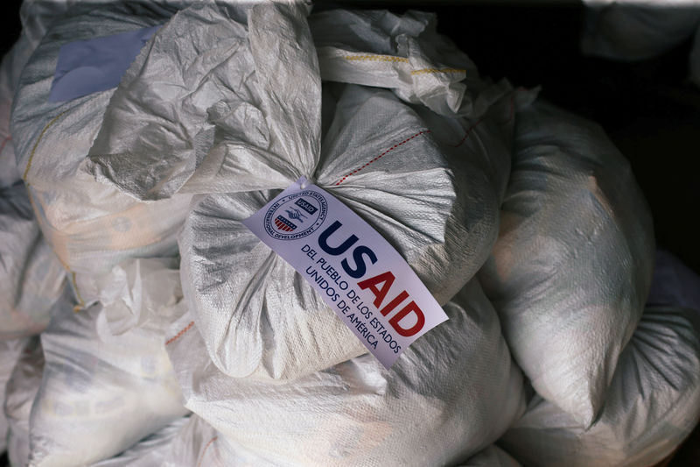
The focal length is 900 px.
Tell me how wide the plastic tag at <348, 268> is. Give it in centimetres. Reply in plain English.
I'd say 9 cm.

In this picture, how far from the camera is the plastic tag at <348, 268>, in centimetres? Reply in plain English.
Somewhere near 99 cm.

